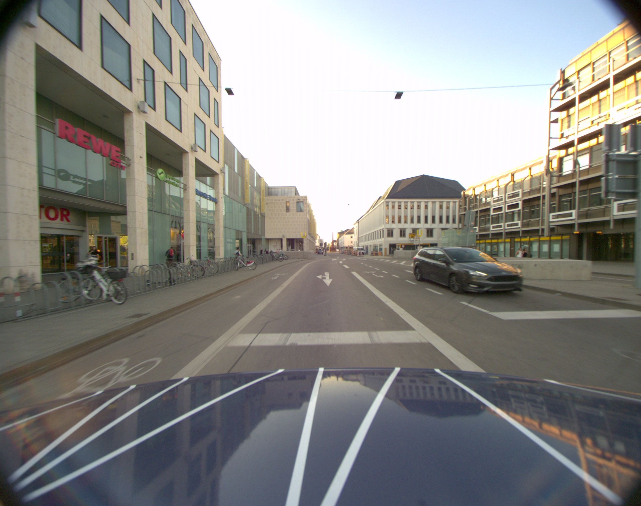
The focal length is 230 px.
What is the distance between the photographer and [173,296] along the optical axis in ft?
26.2

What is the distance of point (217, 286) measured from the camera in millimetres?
9718

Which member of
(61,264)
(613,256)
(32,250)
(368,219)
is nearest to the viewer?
(32,250)

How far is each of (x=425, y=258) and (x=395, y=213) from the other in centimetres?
4644

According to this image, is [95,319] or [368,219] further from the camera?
[368,219]

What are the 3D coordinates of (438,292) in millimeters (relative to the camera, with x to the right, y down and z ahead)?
(4009, 1287, 7730)

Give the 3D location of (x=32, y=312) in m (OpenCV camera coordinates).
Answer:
(-7.85, 1.54, 6.11)

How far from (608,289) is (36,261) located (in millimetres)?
20054

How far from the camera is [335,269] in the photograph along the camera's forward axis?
1605 cm

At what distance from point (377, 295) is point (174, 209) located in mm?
21075

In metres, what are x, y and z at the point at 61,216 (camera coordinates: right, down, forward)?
(-15.70, -2.38, 13.61)

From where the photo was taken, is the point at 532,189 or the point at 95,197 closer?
the point at 95,197

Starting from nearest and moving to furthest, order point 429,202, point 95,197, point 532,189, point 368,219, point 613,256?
1. point 95,197
2. point 613,256
3. point 532,189
4. point 429,202
5. point 368,219

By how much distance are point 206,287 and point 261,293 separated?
112 inches

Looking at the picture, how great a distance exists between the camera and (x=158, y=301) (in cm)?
720

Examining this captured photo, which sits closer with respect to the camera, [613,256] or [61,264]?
[61,264]

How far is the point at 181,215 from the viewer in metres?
21.7

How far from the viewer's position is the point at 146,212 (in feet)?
43.8

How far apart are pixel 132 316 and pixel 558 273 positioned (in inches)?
575

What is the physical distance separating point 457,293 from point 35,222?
14894 millimetres

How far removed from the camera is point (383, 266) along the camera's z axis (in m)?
18.0

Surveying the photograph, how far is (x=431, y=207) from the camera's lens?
52.1m

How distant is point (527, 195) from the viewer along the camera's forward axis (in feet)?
99.0
